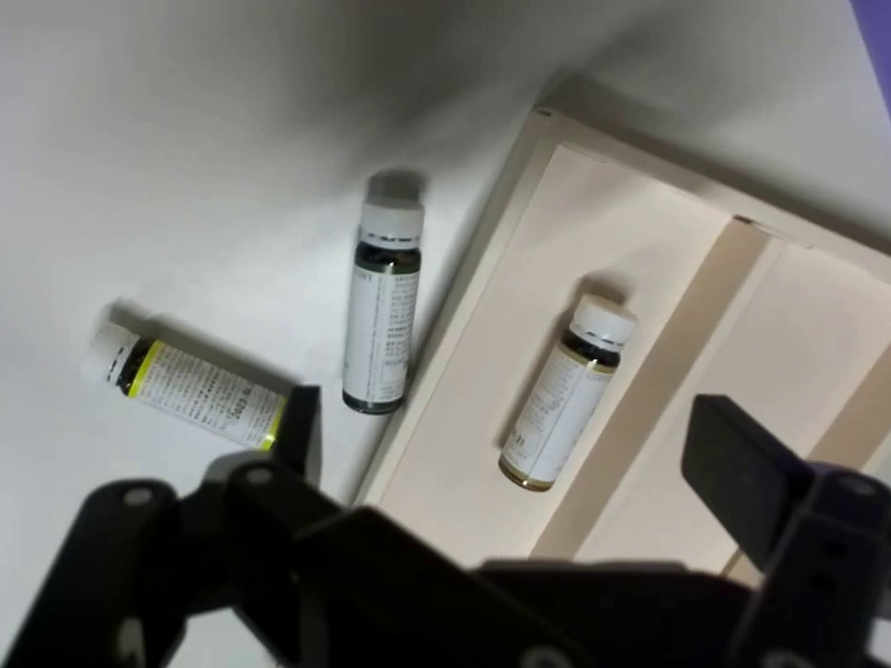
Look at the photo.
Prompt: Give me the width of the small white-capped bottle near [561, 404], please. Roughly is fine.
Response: Approx. 24 mm.

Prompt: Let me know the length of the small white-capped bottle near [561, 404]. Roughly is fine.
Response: Approx. 80 mm.

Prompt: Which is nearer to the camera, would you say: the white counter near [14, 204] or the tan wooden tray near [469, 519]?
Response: The white counter.

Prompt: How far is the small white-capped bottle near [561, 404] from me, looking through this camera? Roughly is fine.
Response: Approx. 255 mm.

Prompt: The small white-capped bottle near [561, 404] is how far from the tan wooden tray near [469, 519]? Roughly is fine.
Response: Approx. 77 mm.

